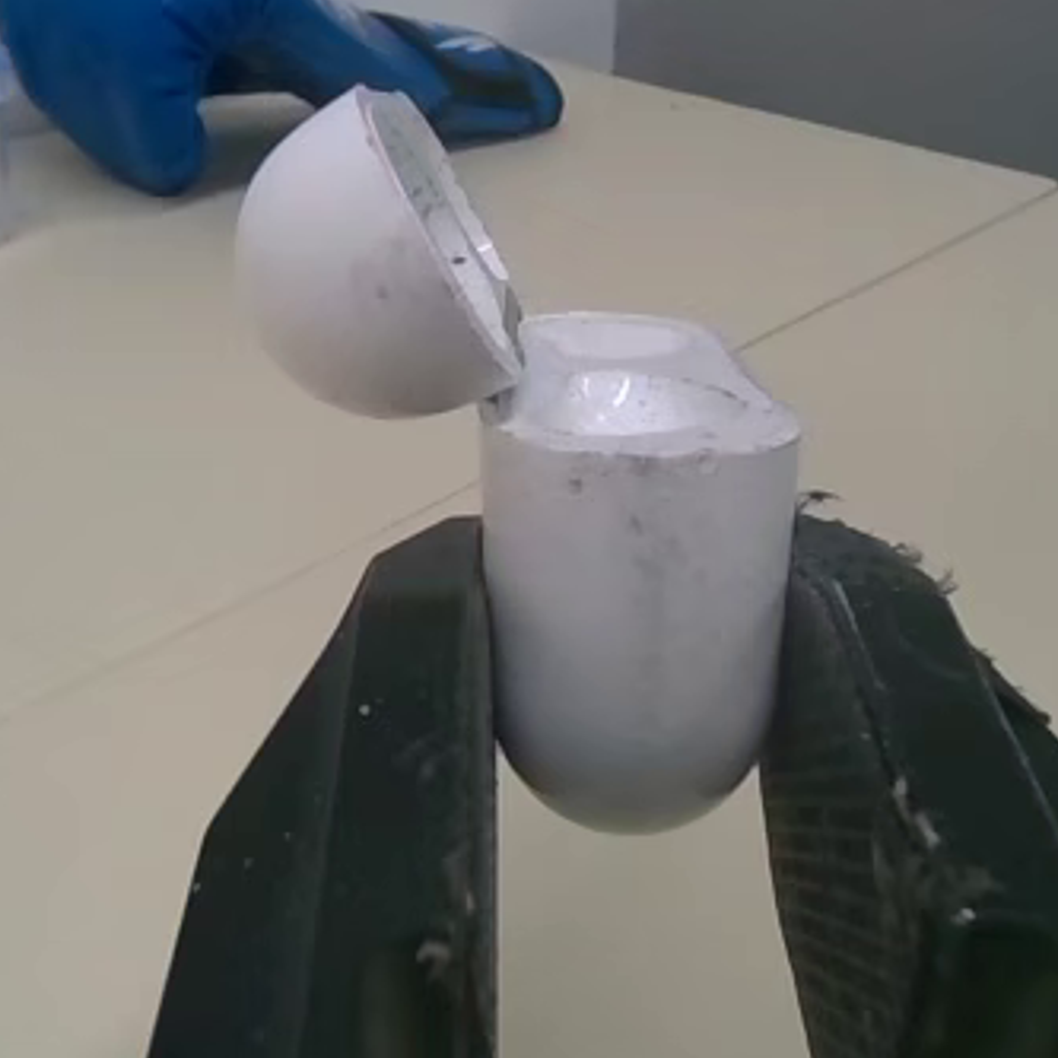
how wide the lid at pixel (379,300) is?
1.5 cm.

